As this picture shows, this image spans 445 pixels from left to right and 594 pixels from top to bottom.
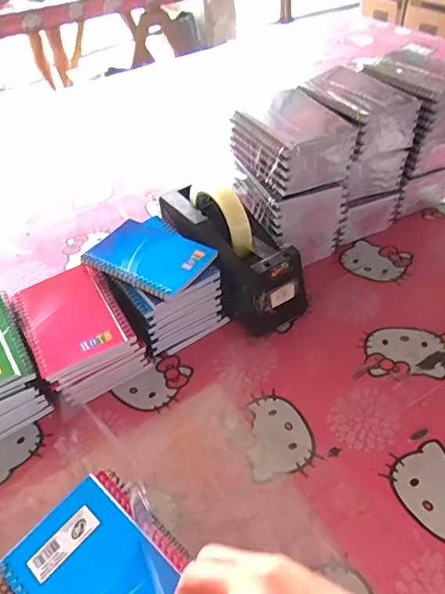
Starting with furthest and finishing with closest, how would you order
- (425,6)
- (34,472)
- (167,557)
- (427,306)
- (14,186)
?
(425,6) → (14,186) → (427,306) → (34,472) → (167,557)

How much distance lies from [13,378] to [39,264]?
0.822ft

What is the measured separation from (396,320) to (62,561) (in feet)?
1.301

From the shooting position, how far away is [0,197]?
764 millimetres

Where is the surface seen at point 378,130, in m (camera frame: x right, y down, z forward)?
(0.178, -0.190, 0.530)

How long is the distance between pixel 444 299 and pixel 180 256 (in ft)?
1.011

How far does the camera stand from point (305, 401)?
456 millimetres

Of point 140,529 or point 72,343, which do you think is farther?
point 72,343

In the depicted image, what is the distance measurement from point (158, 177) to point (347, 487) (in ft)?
1.825

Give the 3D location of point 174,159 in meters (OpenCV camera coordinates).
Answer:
(-0.081, -0.232, 0.783)

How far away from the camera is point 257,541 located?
1.241 ft

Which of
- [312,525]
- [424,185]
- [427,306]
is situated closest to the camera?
[312,525]

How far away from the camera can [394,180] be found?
0.588m

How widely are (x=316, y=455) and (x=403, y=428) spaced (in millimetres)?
87

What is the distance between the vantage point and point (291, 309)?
513mm

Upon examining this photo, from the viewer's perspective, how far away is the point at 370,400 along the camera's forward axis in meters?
0.449

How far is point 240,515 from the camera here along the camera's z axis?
39.5cm

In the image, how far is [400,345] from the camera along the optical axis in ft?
1.633

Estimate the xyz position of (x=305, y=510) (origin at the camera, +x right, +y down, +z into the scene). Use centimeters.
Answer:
(6.9, 17.9, 38.8)

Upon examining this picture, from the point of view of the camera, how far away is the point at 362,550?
0.363 m

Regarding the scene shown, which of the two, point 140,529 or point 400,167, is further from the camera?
point 400,167

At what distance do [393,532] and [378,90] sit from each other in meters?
0.472

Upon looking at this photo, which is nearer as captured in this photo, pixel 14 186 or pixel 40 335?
pixel 40 335
